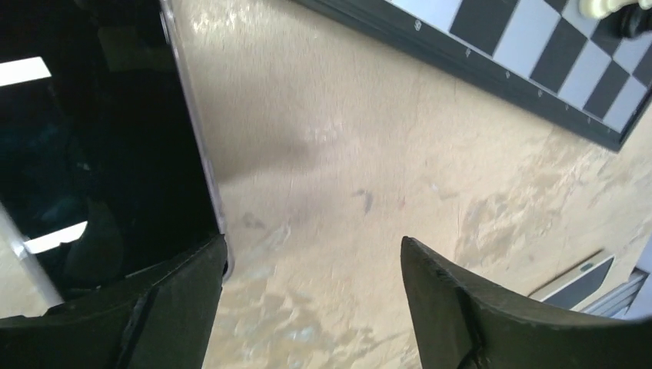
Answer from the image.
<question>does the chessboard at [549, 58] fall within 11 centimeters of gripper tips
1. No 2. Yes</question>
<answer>1</answer>
